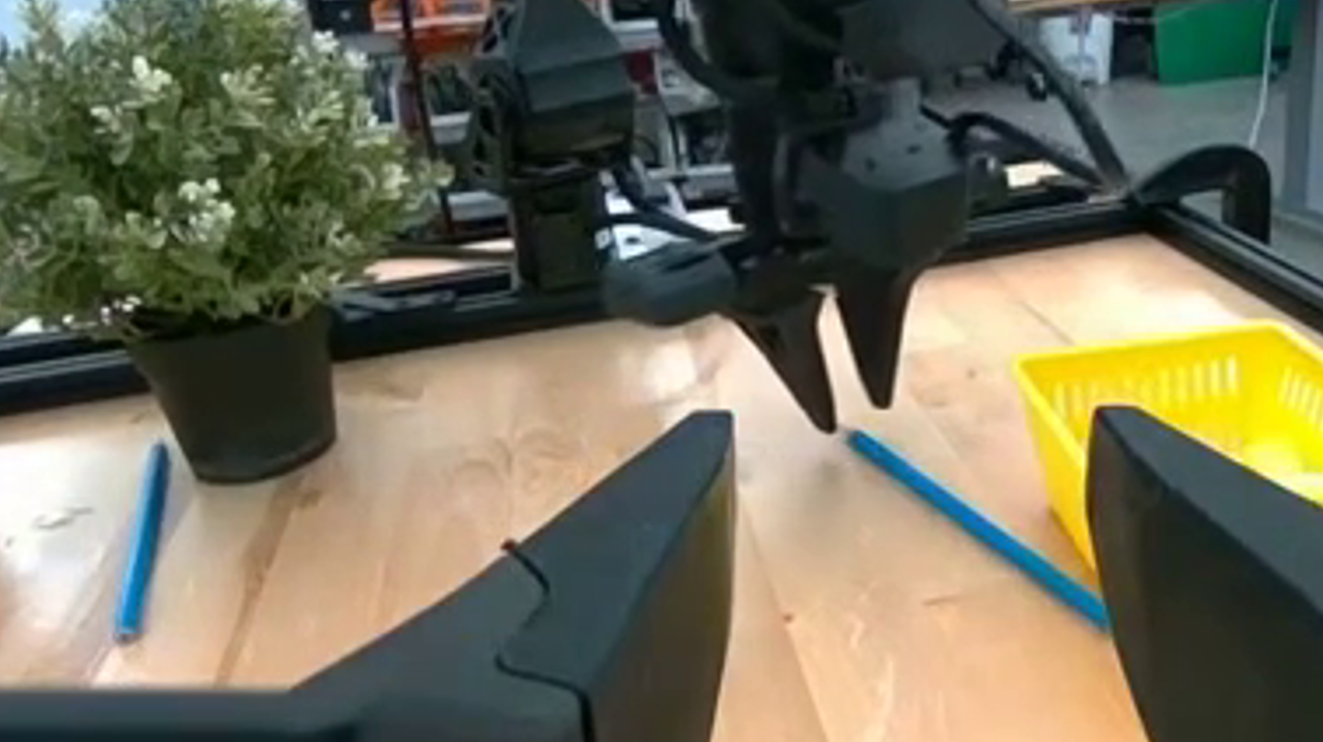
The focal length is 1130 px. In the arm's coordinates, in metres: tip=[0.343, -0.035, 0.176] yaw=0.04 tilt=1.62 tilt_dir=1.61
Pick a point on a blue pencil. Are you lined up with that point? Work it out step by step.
Blue pencil: pixel (1062, 586)
Where the gripper would land, going straight down: below the image
Gap right in the image: about 0.061 m
Gap up in the image: about 0.237 m
Image right, in the arm's axes = (cos(yaw), sin(yaw)) = (cos(0.04), sin(0.04)) = (0.999, 0.040)
Image up, in the arm's axes = (-sin(yaw), cos(yaw)) = (-0.040, 0.999)
Move = gap right * image right + gap up * image up = 0.061 * (0.999, 0.040) + 0.237 * (-0.040, 0.999) = (0.051, 0.239) m
Goal = tip + move = (0.343, -0.035) + (0.051, 0.239) = (0.394, 0.204) m
Length of the move = sqrt(0.051^2 + 0.239^2) = 0.244 m
Lined up (within 0.02 m)? 0.244 >= 0.02, so no
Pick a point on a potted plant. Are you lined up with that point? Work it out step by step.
Potted plant: pixel (183, 190)
Where the gripper would land, going straight down: below the image
Gap right in the image: about -0.252 m
Gap up in the image: about 0.314 m
Image right, in the arm's axes = (cos(yaw), sin(yaw)) = (cos(0.04), sin(0.04)) = (0.999, 0.040)
Image up, in the arm's axes = (-sin(yaw), cos(yaw)) = (-0.040, 0.999)
Move = gap right * image right + gap up * image up = -0.252 * (0.999, 0.040) + 0.314 * (-0.040, 0.999) = (-0.264, 0.304) m
Goal = tip + move = (0.343, -0.035) + (-0.264, 0.304) = (0.079, 0.269) m
Length of the move = sqrt((-0.264)^2 + 0.304^2) = 0.403 m
Lined up (within 0.02 m)? 0.403 >= 0.02, so no
